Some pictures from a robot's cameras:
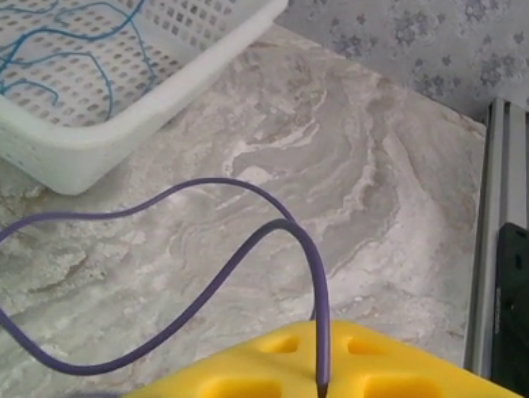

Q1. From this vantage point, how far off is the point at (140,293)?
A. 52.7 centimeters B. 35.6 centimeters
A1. B

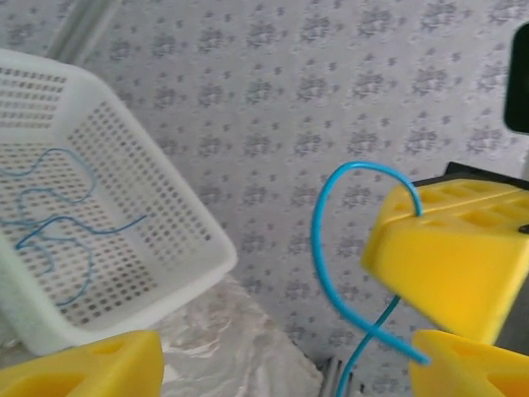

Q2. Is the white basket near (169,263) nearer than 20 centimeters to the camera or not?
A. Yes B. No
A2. B

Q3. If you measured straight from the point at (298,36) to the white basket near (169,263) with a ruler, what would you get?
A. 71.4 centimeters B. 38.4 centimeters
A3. B

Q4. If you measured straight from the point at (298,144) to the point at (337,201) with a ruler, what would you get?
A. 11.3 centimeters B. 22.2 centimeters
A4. A

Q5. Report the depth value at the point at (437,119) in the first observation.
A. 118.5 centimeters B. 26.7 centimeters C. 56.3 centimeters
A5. C

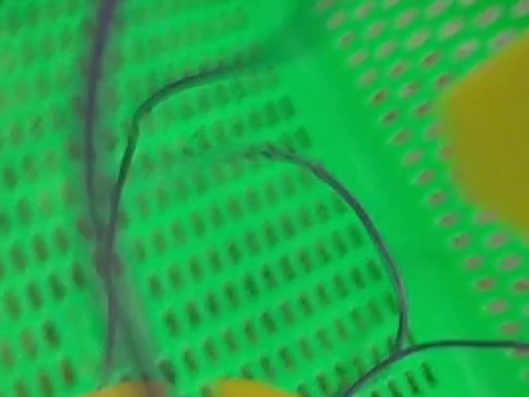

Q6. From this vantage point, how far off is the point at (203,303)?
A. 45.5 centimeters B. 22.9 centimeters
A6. B

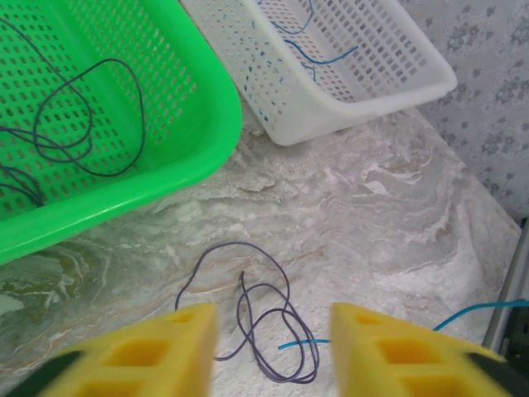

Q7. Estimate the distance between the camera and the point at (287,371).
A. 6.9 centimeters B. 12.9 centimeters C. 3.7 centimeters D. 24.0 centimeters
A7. D

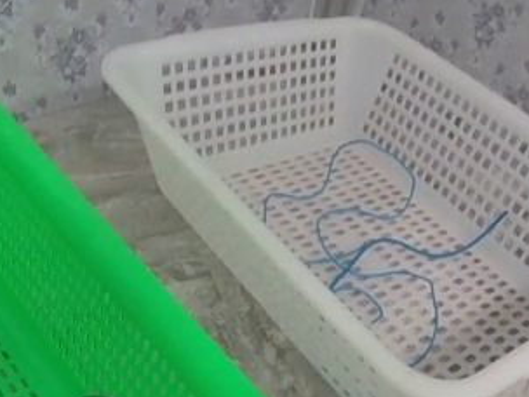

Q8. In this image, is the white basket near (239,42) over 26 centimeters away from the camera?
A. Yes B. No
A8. A

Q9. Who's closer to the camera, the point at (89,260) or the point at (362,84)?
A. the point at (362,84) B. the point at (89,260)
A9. B

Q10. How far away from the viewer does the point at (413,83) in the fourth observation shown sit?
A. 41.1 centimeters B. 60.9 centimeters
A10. A

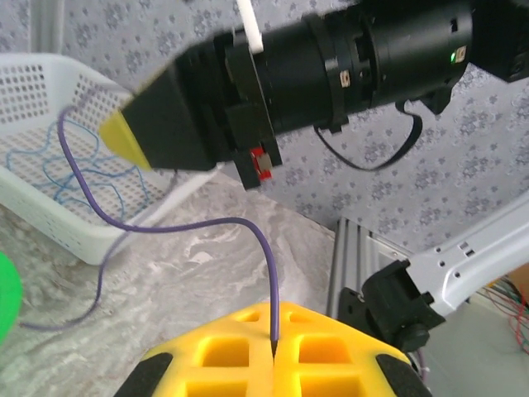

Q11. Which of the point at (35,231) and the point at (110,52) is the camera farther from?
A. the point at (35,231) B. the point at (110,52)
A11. B

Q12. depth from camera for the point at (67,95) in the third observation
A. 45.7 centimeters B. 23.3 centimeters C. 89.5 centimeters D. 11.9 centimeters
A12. B

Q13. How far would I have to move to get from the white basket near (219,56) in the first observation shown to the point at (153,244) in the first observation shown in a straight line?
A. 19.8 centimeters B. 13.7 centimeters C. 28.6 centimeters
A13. B

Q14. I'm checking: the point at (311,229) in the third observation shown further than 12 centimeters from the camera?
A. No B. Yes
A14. B

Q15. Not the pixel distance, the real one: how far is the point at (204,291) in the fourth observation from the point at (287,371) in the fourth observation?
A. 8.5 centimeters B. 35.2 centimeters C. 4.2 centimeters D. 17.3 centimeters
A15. A

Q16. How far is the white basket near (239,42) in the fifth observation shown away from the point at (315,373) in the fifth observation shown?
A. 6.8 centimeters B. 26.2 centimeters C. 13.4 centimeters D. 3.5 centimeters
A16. B

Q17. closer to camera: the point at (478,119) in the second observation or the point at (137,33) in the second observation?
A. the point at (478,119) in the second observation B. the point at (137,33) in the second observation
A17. A

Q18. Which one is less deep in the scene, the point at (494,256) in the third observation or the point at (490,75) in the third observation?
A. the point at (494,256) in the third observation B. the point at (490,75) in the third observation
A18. B

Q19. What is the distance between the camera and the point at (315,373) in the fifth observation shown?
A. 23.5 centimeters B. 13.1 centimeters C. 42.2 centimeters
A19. C

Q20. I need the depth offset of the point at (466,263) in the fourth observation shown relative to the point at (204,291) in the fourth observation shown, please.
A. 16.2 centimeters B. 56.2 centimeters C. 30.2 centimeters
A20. A

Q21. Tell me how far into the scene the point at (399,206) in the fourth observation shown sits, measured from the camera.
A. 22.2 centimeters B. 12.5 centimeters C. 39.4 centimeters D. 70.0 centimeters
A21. C

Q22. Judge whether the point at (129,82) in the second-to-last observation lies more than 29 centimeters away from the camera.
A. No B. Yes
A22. B

